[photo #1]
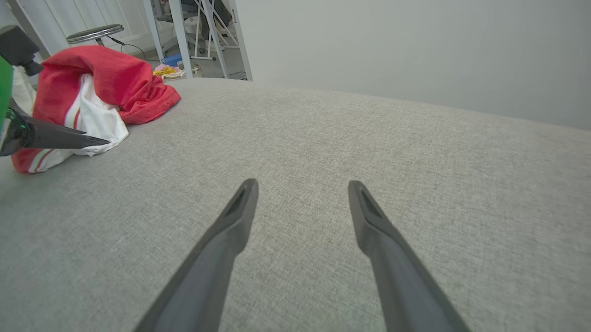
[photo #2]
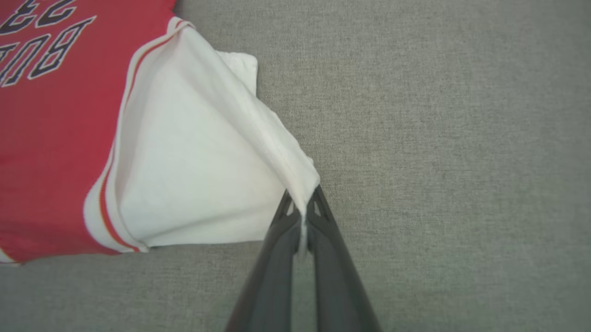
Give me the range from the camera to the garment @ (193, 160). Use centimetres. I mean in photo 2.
13.2 cm.
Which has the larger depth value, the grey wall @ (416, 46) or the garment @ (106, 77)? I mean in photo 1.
The grey wall.
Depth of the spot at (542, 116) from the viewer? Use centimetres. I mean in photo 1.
37.8 cm.
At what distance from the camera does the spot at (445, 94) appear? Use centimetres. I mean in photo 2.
14.1 cm.
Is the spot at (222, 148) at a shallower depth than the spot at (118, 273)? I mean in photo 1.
Nope.
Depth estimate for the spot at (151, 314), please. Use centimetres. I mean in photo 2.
11.8 cm.
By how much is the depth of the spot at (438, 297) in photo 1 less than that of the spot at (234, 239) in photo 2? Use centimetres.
7.0 cm.
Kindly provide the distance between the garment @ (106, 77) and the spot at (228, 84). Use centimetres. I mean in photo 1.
18.5 cm.
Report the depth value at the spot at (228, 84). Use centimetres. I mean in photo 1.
41.8 cm.
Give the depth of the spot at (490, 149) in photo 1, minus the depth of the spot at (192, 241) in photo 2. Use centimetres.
5.7 cm.
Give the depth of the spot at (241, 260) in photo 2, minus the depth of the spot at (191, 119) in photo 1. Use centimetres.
-16.8 cm.
